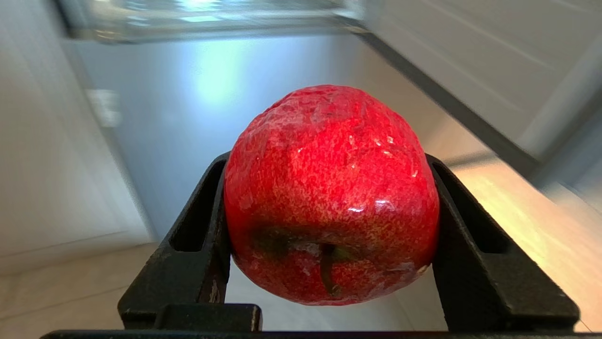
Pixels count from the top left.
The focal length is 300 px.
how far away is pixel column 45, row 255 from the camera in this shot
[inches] 39.9 in
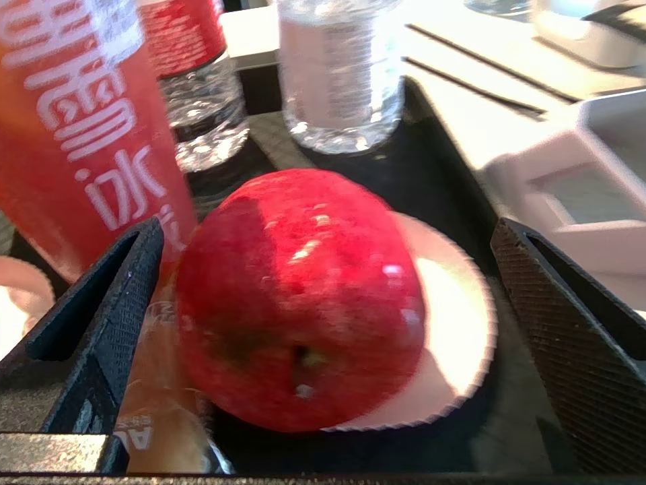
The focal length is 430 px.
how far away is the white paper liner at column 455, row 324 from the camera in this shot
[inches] 6.6 in
